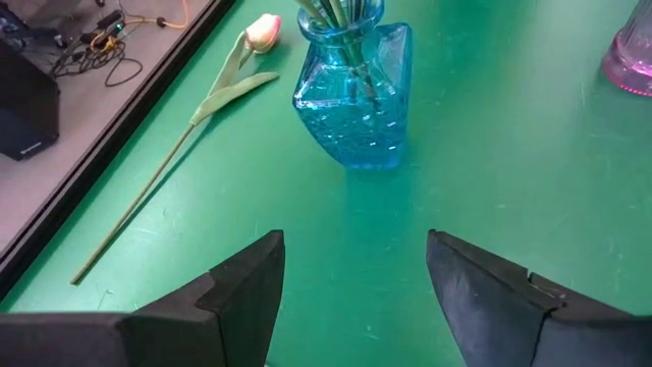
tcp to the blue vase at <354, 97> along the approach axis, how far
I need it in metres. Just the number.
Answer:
0.097
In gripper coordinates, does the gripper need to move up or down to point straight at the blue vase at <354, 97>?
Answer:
up
